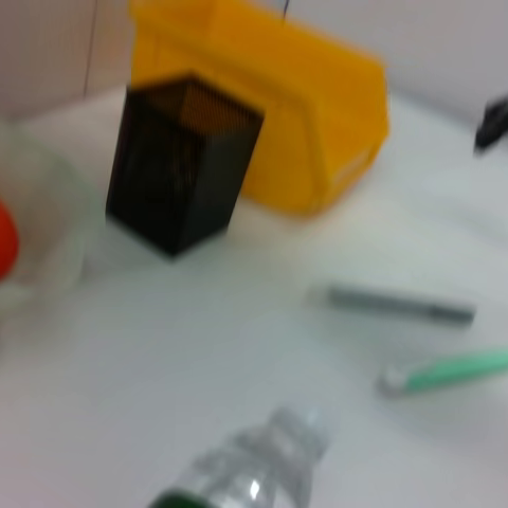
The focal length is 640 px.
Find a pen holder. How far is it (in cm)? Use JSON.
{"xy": [186, 140], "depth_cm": 41.5}
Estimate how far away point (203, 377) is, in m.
0.392
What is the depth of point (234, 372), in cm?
40.1
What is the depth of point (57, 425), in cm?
34.1
